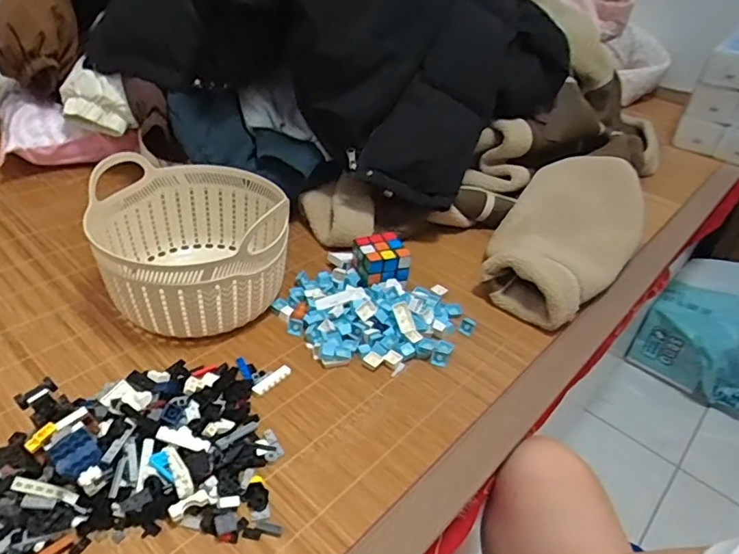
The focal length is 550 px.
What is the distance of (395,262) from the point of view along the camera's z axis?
0.712m

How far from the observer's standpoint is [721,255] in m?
1.392

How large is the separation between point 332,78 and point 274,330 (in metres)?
0.344

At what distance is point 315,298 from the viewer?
0.699 meters

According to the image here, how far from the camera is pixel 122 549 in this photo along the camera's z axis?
443 mm

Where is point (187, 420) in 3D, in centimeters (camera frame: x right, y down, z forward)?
(-17.4, 13.7, 52.0)

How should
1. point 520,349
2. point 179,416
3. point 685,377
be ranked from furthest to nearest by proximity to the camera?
point 685,377 > point 520,349 > point 179,416

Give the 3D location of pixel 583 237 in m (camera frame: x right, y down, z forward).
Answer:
(0.327, -0.060, 0.835)

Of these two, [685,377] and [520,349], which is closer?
[520,349]

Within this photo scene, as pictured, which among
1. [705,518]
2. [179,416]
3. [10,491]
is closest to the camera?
[10,491]

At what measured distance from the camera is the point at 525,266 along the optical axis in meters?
0.693

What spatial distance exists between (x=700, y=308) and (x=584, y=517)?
37.80 inches

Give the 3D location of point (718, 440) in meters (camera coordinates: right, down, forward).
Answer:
(0.789, 0.370, 1.231)

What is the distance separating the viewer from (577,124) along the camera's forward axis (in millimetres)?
1017

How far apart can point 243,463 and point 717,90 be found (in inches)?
49.20

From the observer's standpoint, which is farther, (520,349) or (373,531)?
(520,349)

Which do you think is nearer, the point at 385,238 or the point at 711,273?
the point at 385,238

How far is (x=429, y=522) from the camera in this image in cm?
48.5

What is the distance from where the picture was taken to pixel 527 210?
855mm

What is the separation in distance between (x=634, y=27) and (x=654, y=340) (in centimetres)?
86.5

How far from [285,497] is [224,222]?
407 mm

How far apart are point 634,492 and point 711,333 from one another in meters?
0.404

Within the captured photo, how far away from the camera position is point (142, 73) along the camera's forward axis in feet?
2.672
